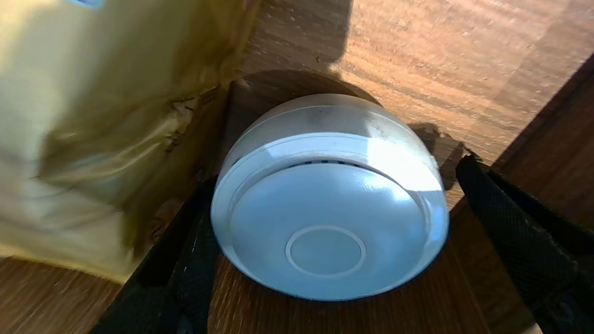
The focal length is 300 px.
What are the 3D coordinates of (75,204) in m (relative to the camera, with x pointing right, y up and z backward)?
(-0.060, -0.010, -0.080)

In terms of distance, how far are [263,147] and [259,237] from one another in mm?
30

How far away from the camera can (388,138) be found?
0.083m

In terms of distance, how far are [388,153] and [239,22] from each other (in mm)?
68

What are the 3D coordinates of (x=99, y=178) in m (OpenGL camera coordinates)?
(-0.052, -0.003, -0.078)

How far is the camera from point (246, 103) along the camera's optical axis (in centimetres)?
13.0

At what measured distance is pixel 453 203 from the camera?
0.149 m

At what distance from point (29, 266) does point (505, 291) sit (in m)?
0.197

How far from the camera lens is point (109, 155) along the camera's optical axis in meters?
0.078

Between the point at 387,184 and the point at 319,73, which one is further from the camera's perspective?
the point at 319,73

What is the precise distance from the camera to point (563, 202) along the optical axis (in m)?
0.107

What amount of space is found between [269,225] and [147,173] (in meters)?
0.041

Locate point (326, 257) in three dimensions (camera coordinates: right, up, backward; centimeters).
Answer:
(0.9, -2.9, -9.7)

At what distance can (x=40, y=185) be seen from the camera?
71 mm

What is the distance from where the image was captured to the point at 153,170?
9.3cm

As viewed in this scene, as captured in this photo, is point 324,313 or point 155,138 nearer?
point 155,138

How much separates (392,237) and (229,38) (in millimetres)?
84

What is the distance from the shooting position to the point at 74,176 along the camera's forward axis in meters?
0.074

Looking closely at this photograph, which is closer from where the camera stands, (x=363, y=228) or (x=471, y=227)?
(x=363, y=228)

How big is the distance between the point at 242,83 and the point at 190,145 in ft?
0.115

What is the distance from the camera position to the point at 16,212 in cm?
7.7
